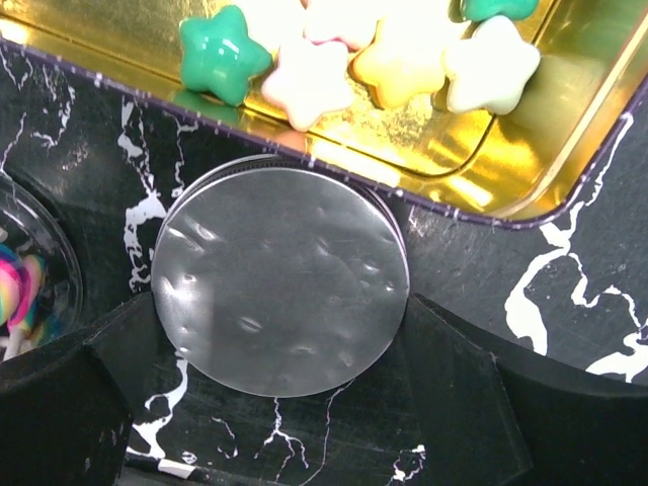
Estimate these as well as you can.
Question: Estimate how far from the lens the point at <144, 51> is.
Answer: The depth of the point at <144, 51> is 11.8 centimetres.

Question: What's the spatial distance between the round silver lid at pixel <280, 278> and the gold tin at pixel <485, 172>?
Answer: Measured point to point, the round silver lid at pixel <280, 278> and the gold tin at pixel <485, 172> are 6.7 centimetres apart.

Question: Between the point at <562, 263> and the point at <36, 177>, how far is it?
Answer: From the point at <36, 177> to the point at <562, 263> it is 17.6 centimetres.

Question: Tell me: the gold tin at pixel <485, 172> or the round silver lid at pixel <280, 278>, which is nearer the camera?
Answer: Of the gold tin at pixel <485, 172> and the round silver lid at pixel <280, 278>, the shallower in depth is the gold tin.

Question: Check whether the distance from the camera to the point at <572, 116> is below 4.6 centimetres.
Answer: no

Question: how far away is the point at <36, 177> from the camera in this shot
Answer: The point at <36, 177> lies at roughly 13.1 centimetres from the camera.

